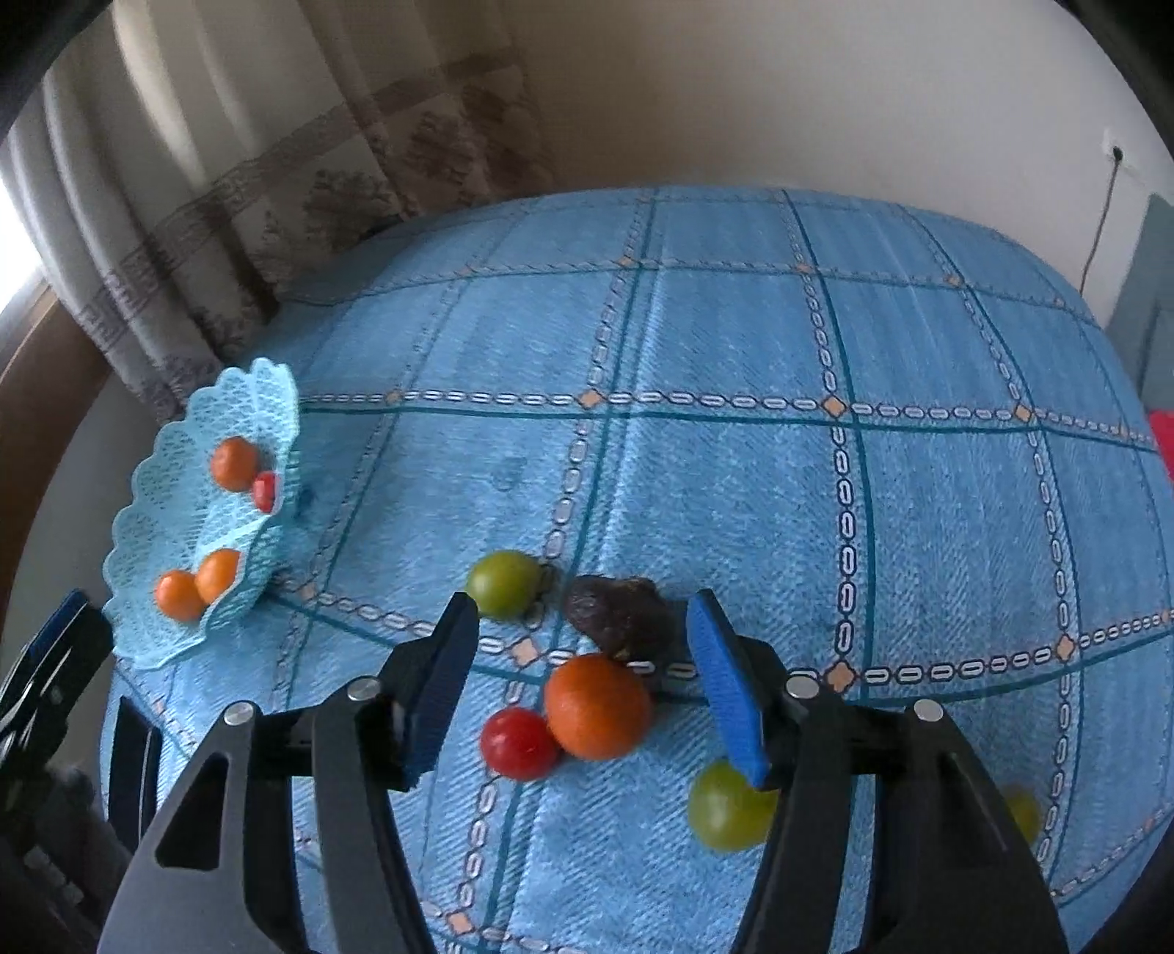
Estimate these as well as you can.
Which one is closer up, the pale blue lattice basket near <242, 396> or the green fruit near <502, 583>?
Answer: That's the green fruit.
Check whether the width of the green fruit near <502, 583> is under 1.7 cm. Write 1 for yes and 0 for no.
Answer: 0
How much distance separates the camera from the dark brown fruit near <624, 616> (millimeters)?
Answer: It's 141 mm away.
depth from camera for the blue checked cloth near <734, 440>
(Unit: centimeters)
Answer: It's about 20.5 cm away.
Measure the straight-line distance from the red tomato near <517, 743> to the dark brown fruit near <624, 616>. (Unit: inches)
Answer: Approximately 2.3 in.
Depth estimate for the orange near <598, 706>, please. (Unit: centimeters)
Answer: That's 12.8 cm.
